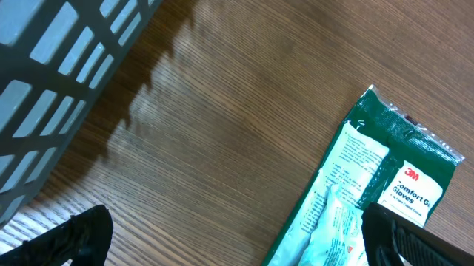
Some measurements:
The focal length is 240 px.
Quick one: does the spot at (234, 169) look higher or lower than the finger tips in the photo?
Higher
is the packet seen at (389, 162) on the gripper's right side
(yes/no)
Yes
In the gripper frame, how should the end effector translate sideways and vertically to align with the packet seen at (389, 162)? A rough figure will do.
15 cm to the right; 6 cm down
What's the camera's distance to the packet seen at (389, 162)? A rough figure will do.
Approx. 24 cm
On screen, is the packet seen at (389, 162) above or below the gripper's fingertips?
Above
